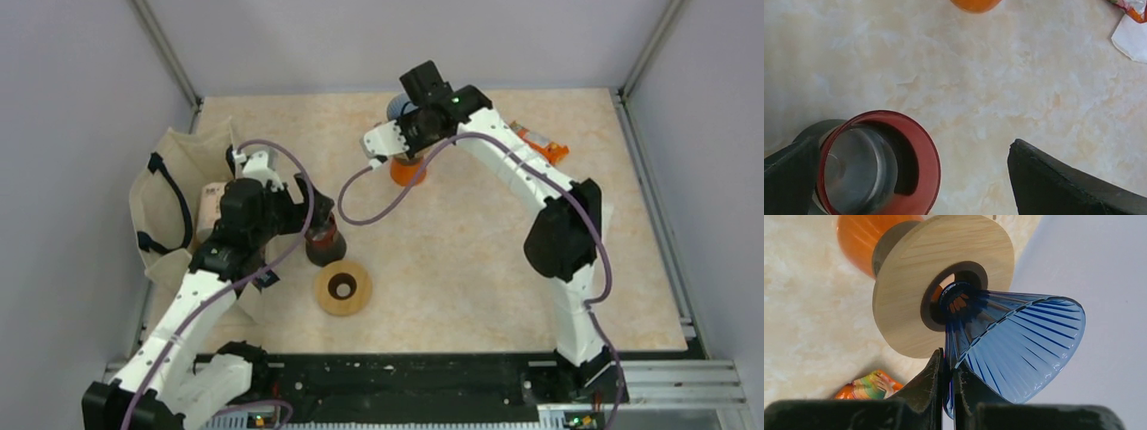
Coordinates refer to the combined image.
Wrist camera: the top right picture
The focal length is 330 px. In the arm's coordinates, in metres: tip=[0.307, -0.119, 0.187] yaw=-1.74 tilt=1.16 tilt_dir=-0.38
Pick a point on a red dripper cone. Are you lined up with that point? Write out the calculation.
Red dripper cone: at (888, 180)
Spot straight below the gripper: (833, 165)
Gap right in the picture ~ 0.035 m
Gap up in the picture ~ -0.013 m
Picture right, in the arm's axes = (cos(yaw), sin(yaw)) = (cos(-1.74), sin(-1.74)) = (-0.168, -0.986)
Picture up, in the arm's axes = (-sin(yaw), cos(yaw)) = (0.986, -0.168)
Move = gap right * picture right + gap up * picture up = 0.035 * (-0.168, -0.986) + (-0.013) * (0.986, -0.168) = (-0.019, -0.032) m
New position = tip + move = (0.307, -0.119) + (-0.019, -0.032) = (0.288, -0.151) m
Length of the move = sqrt((-0.019)**2 + (-0.032)**2) = 0.037 m
Lined up (within 0.02 m)? 0.037 >= 0.02, so no
